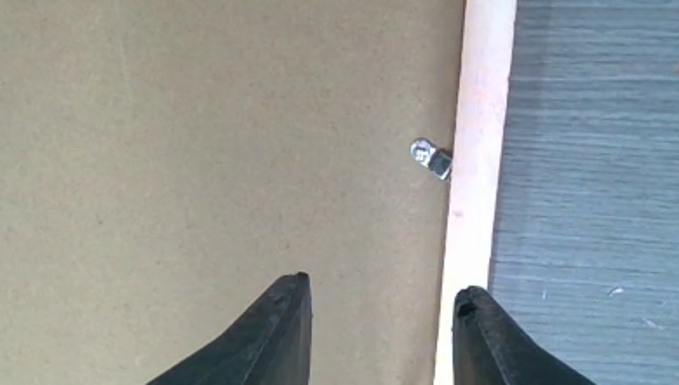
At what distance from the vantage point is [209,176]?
11.12 inches

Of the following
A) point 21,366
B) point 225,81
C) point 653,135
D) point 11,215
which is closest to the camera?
point 653,135

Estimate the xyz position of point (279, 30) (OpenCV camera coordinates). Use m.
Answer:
(-0.020, -0.056, 0.263)

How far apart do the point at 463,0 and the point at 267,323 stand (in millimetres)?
161

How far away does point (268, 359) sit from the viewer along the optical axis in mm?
103

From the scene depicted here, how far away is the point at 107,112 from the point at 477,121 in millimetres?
136

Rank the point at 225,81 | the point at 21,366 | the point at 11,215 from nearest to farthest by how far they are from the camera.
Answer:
the point at 225,81 < the point at 11,215 < the point at 21,366

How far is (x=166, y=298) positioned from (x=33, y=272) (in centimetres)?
5.7

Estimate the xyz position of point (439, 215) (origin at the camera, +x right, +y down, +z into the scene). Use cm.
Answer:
(3.6, 0.8, 26.8)

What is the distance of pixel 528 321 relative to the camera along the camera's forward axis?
278 mm

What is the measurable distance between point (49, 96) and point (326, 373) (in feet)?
0.486

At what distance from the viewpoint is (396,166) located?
0.875 feet

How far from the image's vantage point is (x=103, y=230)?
299 mm

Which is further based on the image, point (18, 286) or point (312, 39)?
point (18, 286)

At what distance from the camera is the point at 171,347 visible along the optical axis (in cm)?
30.9

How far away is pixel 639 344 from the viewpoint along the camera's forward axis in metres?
0.269

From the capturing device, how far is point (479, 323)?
0.383 ft

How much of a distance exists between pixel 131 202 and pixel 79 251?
33 mm

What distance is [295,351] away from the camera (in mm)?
125

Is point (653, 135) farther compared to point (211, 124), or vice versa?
point (211, 124)

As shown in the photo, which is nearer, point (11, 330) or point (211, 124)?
point (211, 124)

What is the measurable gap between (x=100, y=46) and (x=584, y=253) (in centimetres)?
19.0

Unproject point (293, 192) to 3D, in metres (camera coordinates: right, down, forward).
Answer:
(-0.016, 0.000, 0.277)
